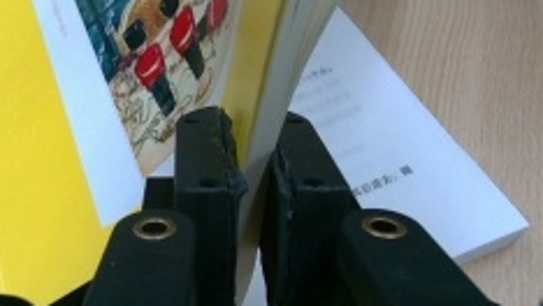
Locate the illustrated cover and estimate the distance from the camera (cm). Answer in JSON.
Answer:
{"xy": [26, 82], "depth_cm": 18.7}

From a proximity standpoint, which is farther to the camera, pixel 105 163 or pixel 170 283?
pixel 105 163

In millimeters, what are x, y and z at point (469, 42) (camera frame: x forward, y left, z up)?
(200, -73, 41)

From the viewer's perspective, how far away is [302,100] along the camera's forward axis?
18.1 centimetres

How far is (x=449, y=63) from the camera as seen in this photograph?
194 mm

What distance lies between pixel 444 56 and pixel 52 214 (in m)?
0.150

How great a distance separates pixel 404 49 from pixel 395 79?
0.061 ft

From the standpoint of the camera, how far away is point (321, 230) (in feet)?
0.265

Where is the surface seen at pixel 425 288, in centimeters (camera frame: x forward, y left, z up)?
(6.4, -1.8, -1.6)

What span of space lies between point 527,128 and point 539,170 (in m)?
0.016

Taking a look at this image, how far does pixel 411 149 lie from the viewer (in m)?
0.169

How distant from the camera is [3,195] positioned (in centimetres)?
15.8

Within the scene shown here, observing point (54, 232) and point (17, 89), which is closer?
point (54, 232)

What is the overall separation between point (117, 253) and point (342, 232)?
0.106ft

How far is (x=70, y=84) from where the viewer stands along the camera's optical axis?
0.602 feet

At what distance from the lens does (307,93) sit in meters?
0.183

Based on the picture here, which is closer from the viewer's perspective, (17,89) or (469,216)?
(469,216)

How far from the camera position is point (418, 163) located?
6.52 inches
